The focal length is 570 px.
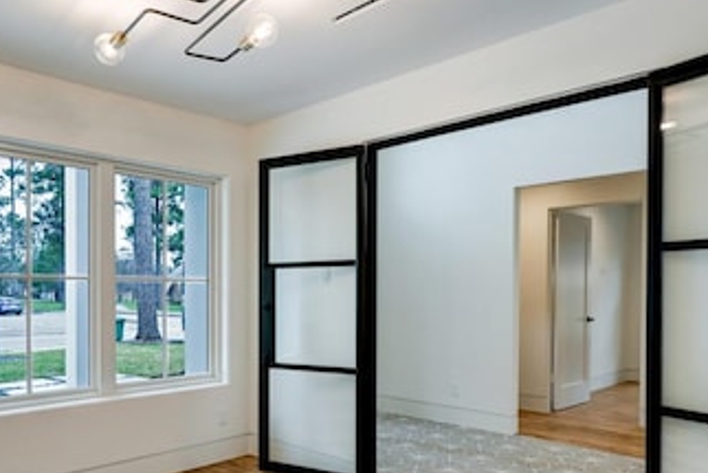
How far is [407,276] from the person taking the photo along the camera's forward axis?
6.35 m

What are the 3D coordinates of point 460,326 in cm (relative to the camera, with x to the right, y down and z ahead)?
(100, 93, 588)

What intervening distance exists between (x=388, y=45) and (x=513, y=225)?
112 inches

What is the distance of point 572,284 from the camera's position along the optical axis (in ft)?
23.3

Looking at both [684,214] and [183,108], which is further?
[183,108]

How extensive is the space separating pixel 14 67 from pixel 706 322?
3806 mm

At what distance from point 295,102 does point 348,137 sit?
492 millimetres

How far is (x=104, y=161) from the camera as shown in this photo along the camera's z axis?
378 cm

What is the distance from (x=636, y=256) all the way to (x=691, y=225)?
20.1 feet

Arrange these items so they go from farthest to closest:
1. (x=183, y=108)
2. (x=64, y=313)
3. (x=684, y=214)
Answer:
(x=183, y=108) > (x=64, y=313) > (x=684, y=214)

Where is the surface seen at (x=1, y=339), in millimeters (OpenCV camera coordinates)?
(-2160, 623, 3163)

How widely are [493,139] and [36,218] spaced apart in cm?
420

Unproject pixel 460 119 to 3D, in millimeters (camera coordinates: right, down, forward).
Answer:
(570, -644, 3557)

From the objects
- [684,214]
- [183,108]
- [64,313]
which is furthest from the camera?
[183,108]

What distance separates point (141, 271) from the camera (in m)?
3.98

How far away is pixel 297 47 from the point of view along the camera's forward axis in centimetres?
328

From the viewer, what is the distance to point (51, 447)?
318 cm

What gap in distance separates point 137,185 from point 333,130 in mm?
1451

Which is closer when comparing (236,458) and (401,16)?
(401,16)

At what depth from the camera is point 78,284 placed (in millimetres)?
3603

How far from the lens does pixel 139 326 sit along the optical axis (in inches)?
154

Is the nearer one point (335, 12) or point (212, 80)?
point (335, 12)

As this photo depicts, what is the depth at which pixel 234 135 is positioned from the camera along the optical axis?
181 inches
